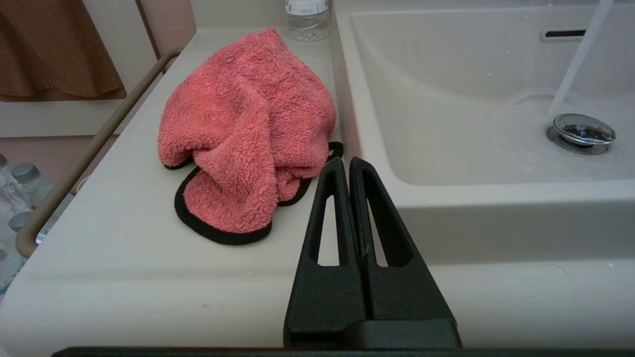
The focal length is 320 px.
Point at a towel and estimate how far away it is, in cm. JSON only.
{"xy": [243, 128], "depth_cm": 21.0}
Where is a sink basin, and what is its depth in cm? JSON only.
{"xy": [446, 123], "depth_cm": 42.4}
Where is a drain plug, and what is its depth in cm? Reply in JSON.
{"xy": [581, 131], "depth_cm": 39.7}
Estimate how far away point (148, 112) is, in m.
0.338
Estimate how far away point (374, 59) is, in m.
0.441
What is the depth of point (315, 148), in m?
0.240
